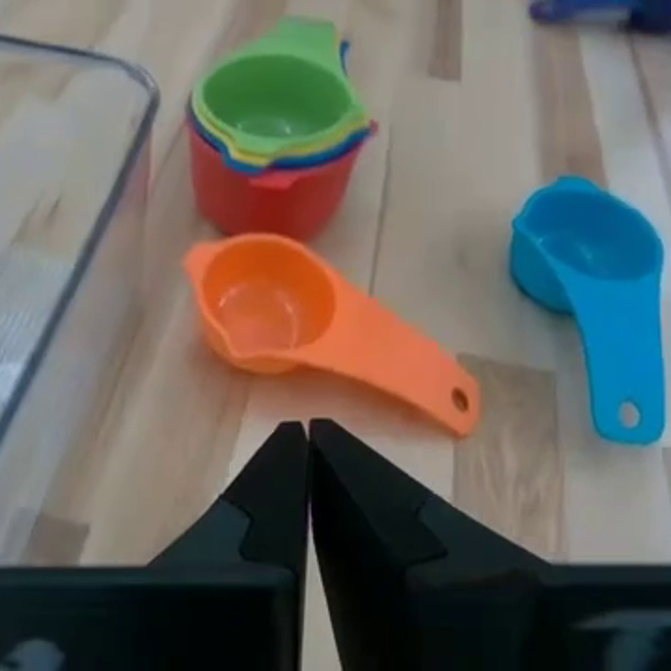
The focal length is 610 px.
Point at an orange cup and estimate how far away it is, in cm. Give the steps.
Pixel: (287, 315)
Edges: (190, 280), (457, 362)
Size in pixels = √((457 - 190)² + (362 - 280)²) = 279 px
Actual size ≈ 11.6 cm
Distance = focal length × actual size / size in pixels = 610 × 11.6 / 279 = 25.4 cm
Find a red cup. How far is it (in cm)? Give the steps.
Pixel: (278, 202)
Edges: (193, 175), (341, 194)
Size in pixels = √((341 - 193)² + (194 - 175)²) = 149 px
Actual size ≈ 6.9 cm
Distance = focal length × actual size / size in pixels = 610 × 6.9 / 149 = 28.2 cm
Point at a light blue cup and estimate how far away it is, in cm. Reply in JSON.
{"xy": [586, 248], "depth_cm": 30.5}
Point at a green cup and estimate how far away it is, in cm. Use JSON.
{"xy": [274, 95], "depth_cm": 28.9}
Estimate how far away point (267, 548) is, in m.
0.06
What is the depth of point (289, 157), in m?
0.25
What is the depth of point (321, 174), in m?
0.26
